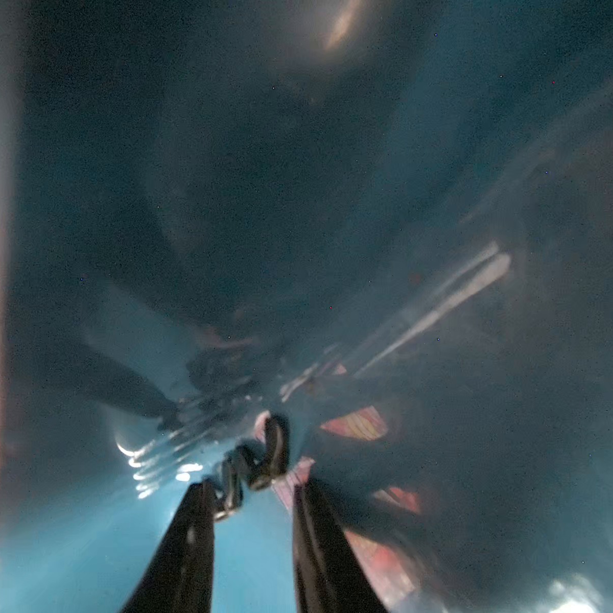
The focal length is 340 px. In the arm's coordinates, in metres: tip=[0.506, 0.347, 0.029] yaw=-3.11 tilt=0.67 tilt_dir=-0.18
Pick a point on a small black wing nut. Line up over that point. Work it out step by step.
Small black wing nut: at (249, 458)
Going straight down, the gripper lands at: (280, 480)
Gap right in the picture: about -0.012 m
Gap up in the picture: about 0.001 m
Picture right, in the arm's axes = (cos(yaw), sin(yaw)) = (cos(-3.11), sin(-3.11)) = (-1.000, -0.032)
Picture up, in the arm's axes = (-sin(yaw), cos(yaw)) = (0.032, -1.000)
Move = gap right * picture right + gap up * picture up = -0.012 * (-1.000, -0.032) + 0.001 * (0.032, -1.000) = (0.012, -0.001) m
New position = tip + move = (0.506, 0.347) + (0.012, -0.001) = (0.518, 0.346) m
Distance to move = sqrt(0.012^2 + (-0.001)^2) = 0.012 m
Lined up already (within 0.02 m)? 0.012 < 0.02, so yes
